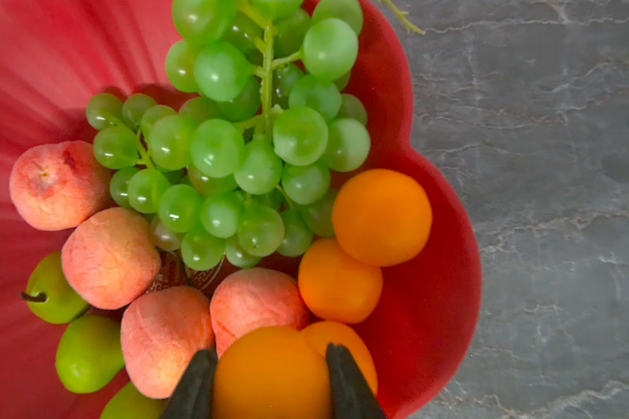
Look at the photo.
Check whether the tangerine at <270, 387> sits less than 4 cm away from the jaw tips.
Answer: yes
